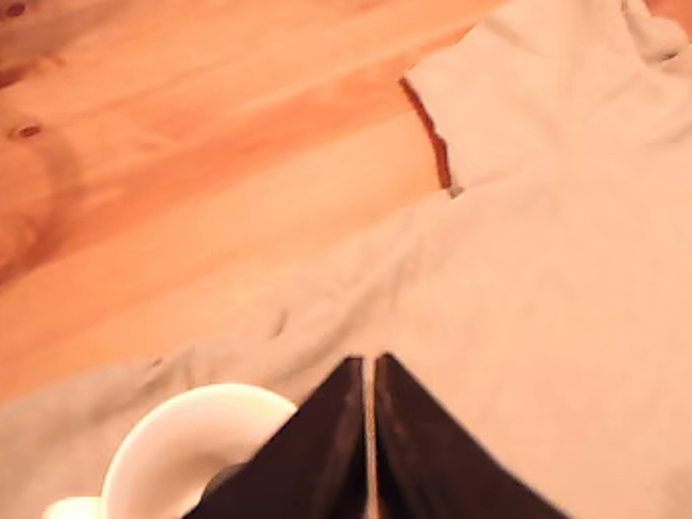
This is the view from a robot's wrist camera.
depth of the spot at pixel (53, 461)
about 411 mm

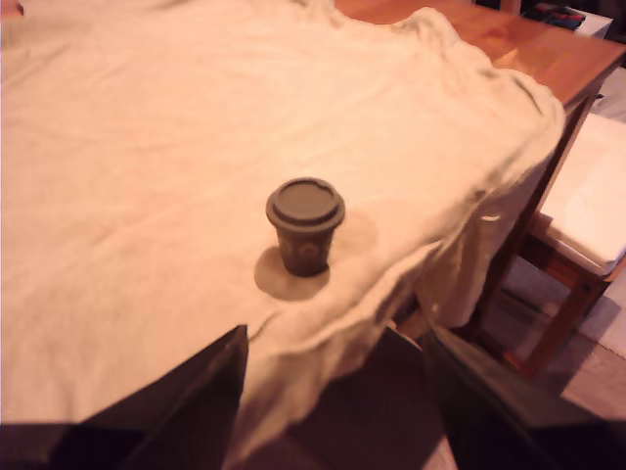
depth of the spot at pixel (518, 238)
about 690 mm

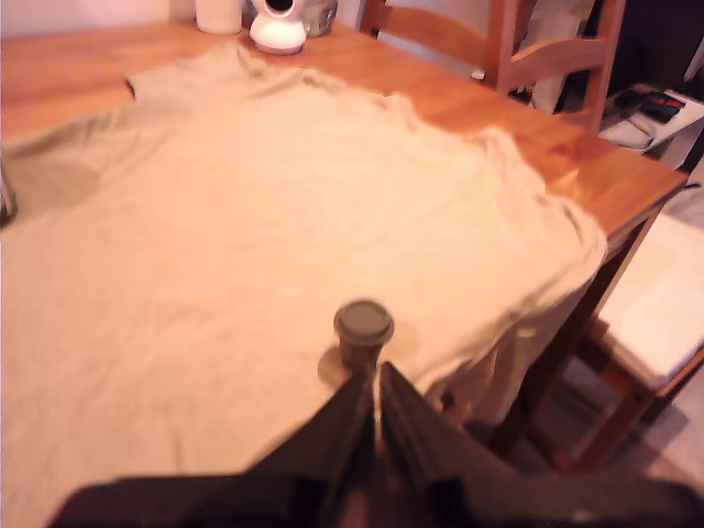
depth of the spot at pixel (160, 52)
about 697 mm

